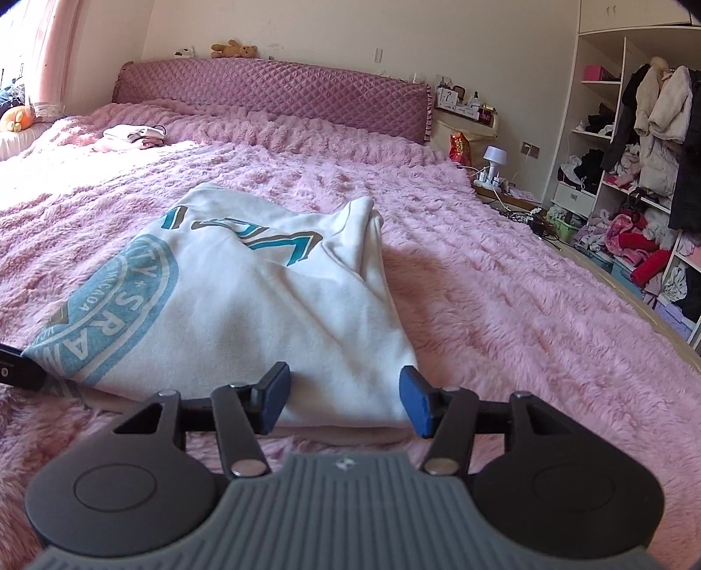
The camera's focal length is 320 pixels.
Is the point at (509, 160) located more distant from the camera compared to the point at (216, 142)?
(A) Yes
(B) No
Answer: (A)
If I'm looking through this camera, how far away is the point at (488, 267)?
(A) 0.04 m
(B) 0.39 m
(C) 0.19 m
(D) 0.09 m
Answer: (B)
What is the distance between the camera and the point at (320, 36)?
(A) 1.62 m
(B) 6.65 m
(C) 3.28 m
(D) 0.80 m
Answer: (A)
